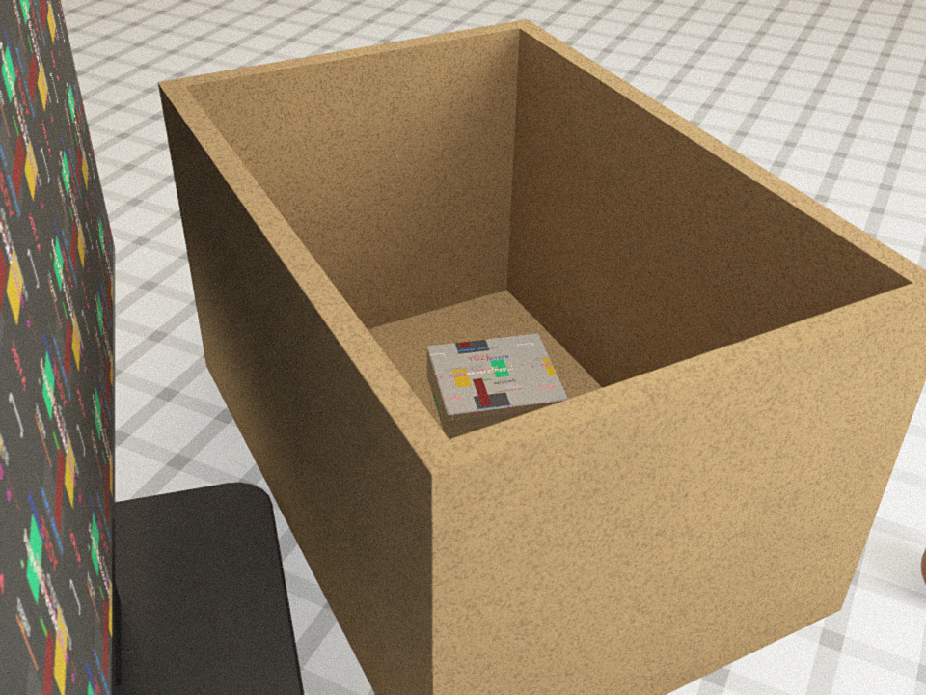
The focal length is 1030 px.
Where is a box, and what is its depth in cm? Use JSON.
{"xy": [490, 381], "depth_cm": 70.0}
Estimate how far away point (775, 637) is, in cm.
56.7
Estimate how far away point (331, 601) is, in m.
0.58
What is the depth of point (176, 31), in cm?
130.0
